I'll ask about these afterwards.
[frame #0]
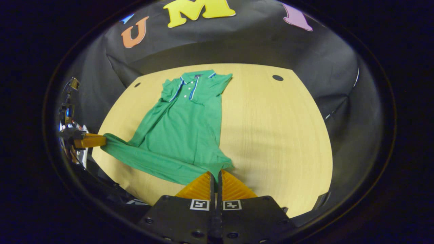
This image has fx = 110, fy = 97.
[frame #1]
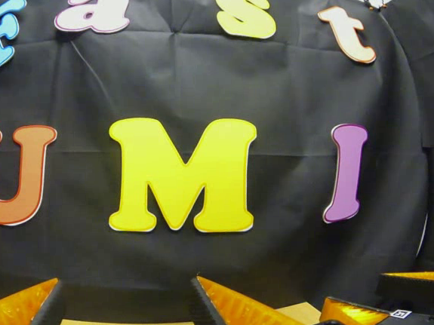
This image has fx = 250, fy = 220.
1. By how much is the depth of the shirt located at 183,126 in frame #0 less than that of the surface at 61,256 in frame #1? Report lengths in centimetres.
11.0 cm.
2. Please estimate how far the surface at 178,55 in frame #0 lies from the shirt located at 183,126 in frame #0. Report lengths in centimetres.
Approx. 50.0 cm.
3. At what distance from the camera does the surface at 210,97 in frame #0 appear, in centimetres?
Approx. 35.8 cm.
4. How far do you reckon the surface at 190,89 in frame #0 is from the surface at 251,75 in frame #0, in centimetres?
Approx. 27.9 cm.
